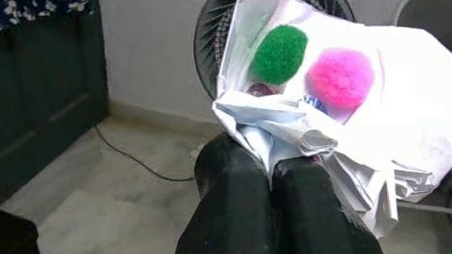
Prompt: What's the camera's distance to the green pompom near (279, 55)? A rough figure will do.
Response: It's 11 cm away.

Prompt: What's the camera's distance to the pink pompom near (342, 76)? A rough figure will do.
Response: It's 11 cm away.

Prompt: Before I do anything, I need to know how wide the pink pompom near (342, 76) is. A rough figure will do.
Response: I'd put it at 2 cm.

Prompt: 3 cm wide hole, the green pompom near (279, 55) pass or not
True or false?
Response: True.

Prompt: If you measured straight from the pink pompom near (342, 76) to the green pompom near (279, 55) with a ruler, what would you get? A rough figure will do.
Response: 2 cm

